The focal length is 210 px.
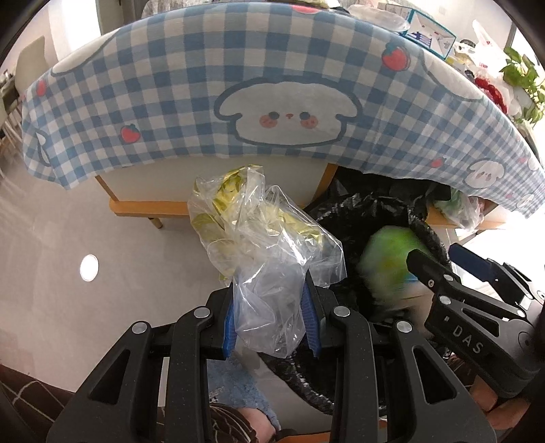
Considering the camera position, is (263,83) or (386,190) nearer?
(263,83)

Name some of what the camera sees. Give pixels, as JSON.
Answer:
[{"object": "clear plastic bag", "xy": [266, 245]}, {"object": "carton", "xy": [388, 259]}]

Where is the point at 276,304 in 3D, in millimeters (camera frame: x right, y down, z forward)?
(3, 39, 97)

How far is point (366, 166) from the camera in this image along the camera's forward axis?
0.724ft

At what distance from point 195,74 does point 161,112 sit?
5.1cm

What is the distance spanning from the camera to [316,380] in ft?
0.589

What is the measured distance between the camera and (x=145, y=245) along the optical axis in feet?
1.571

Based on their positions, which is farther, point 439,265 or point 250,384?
point 250,384

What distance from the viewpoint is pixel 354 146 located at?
19.5 cm

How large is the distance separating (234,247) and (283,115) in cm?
12.5

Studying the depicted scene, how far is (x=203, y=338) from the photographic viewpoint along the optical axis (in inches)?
2.55

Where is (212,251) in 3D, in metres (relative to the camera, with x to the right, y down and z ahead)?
(-0.034, 0.016, 0.120)

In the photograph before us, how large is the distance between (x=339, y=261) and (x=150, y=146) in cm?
20.8

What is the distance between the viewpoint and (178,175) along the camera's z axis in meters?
0.286

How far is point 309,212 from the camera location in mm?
245

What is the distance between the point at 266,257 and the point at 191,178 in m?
0.243

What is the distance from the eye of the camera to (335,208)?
0.809 feet

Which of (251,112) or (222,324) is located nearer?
(222,324)
